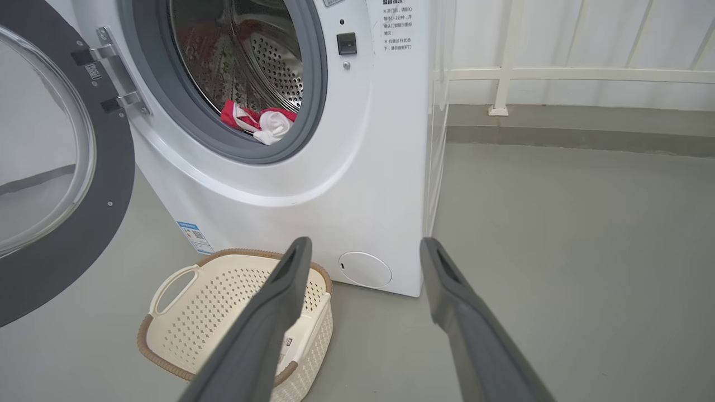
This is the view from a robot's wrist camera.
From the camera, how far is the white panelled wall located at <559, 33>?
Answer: The depth is 89.3 centimeters.
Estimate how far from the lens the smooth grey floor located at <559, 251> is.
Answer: Roughly 59.4 centimeters.
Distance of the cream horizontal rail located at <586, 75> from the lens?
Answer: 88.9 centimeters.
